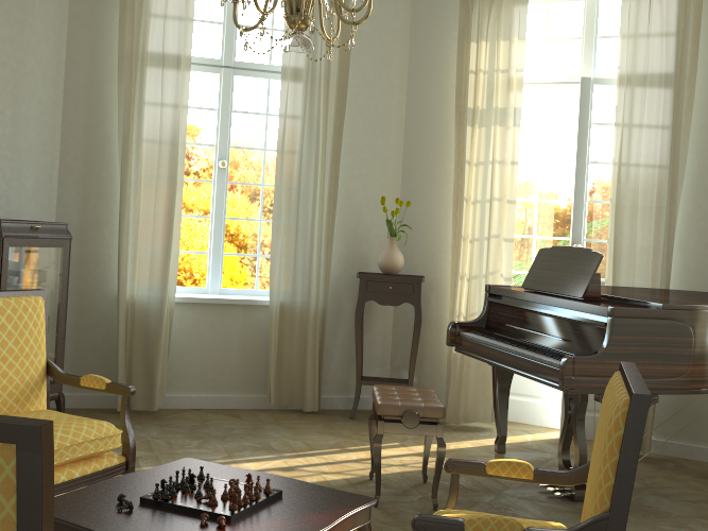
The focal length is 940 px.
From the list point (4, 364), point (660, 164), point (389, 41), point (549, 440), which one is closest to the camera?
point (4, 364)

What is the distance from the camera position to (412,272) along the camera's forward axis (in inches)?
301

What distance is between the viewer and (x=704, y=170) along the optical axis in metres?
6.59

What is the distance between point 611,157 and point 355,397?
2.66 metres

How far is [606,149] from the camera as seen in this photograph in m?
7.00

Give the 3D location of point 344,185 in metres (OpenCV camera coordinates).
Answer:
(-0.08, -0.65, 7.56)

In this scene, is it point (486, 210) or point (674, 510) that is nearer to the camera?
point (674, 510)

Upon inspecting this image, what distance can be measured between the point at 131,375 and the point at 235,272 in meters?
1.20

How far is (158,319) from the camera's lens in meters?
6.93

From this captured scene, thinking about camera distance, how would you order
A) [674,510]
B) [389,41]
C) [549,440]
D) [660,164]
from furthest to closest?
[389,41] > [549,440] > [660,164] > [674,510]

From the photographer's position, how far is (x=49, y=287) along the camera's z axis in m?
6.22

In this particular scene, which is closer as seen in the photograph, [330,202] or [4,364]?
[4,364]

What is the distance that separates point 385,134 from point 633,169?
2.02 m

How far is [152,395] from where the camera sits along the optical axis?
6952mm

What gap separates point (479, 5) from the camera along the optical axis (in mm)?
7128

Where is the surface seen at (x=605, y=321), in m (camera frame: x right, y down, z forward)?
(1.28, 0.28, 4.83)

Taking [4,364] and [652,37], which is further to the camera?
[652,37]

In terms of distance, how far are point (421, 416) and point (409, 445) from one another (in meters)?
1.57

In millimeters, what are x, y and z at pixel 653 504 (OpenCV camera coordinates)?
(1701, 1357, 5440)

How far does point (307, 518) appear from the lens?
3.19 m

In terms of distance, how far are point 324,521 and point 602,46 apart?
17.1 feet

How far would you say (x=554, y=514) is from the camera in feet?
16.8

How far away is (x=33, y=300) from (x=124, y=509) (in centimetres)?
156
